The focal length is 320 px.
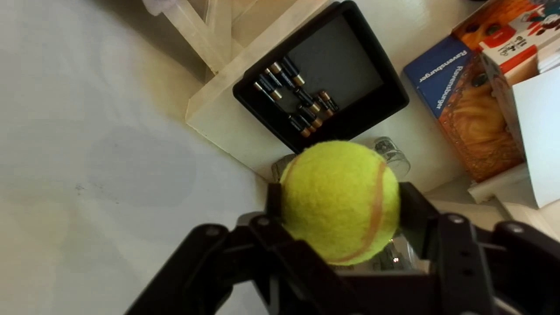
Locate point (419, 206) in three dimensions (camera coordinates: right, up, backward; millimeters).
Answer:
(59, -20, -137)

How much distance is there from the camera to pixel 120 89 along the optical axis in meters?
0.392

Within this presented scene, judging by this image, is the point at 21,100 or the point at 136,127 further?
the point at 136,127

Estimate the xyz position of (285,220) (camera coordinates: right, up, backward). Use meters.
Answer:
(0.002, -0.029, -0.154)

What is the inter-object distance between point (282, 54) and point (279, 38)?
0.044 metres

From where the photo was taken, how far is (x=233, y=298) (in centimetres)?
35.5

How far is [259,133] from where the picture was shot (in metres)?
0.498

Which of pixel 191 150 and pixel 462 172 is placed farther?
pixel 462 172

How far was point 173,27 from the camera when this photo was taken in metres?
0.546

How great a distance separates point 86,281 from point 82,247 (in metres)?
0.028

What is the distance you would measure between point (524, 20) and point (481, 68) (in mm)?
63

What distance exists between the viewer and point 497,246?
0.372ft

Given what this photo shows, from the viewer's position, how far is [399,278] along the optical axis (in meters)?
0.094

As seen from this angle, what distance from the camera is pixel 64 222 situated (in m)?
0.259

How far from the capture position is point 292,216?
0.151 m

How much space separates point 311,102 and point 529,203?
39.1 centimetres

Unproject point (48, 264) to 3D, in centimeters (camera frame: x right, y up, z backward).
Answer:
(-17.1, -7.7, -23.5)

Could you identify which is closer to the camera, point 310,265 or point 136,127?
point 310,265

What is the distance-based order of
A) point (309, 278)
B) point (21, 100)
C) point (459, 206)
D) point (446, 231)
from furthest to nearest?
point (459, 206) → point (21, 100) → point (446, 231) → point (309, 278)

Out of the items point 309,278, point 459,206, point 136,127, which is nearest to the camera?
point 309,278

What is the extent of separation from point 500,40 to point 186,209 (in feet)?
1.316

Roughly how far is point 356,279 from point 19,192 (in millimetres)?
268

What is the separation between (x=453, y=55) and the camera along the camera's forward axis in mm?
390
